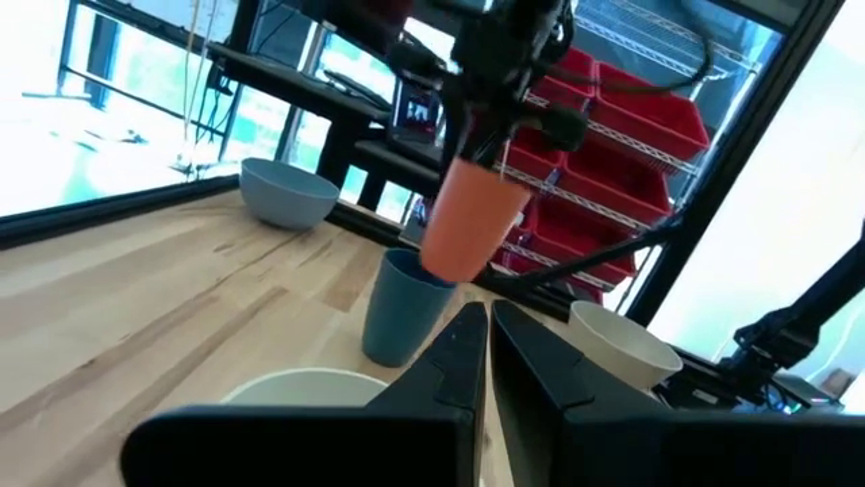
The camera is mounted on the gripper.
Prompt: What left-right shift would put the TCP in line with the small orange-red cup at (481, 202)? Use inches. Use signs: + is right.
Response: +1.1

Prompt: What is the forward (approach-axis) distance from the jaw tips to the small orange-red cup at (481, 202)? Use inches.
Response: 11.0

